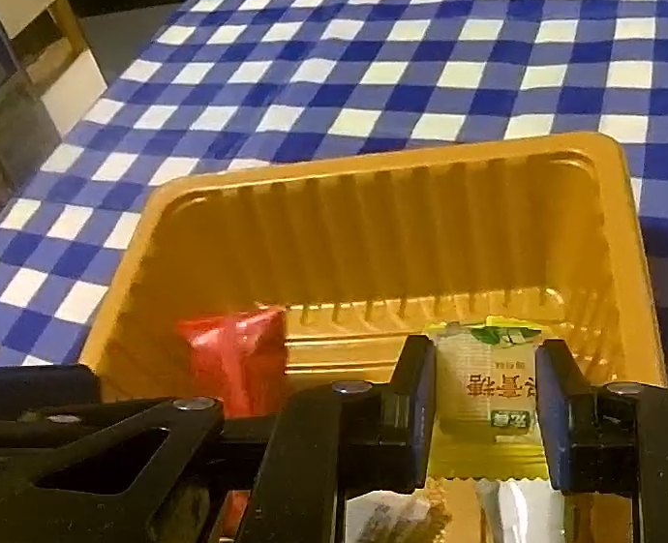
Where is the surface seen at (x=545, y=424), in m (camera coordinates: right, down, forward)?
(0.033, 0.025, 0.112)

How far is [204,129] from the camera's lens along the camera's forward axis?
1.605ft

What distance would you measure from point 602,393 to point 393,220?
0.22 m

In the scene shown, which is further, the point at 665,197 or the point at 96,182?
the point at 96,182

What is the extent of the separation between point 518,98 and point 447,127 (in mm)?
48

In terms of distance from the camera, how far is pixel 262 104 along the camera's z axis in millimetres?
491

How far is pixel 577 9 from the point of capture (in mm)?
470

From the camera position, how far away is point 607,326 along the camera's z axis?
0.23 meters

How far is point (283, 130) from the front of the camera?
0.46 metres

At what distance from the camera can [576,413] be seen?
9.8cm

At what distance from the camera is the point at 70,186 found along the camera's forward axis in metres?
0.49

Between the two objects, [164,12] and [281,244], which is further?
[164,12]

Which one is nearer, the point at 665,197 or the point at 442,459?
the point at 442,459

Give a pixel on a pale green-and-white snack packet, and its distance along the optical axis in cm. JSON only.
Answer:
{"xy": [487, 375], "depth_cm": 13.0}

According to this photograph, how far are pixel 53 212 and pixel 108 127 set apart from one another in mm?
89

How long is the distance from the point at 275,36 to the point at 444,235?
310 millimetres

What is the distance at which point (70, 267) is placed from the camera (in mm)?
426

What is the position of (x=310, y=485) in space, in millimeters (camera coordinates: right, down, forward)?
(-3, 23, 76)
